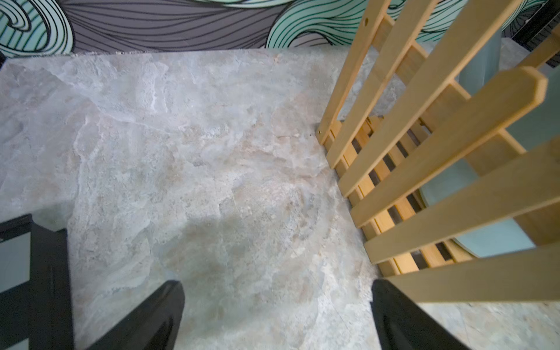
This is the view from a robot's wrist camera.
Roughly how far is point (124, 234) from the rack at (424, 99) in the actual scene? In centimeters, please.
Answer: 26.9 cm
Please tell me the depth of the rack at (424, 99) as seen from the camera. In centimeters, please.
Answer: 12.3 cm
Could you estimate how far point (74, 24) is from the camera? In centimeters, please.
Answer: 30.0 cm
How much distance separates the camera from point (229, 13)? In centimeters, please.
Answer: 34.4 cm
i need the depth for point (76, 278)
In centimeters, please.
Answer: 17.0 cm
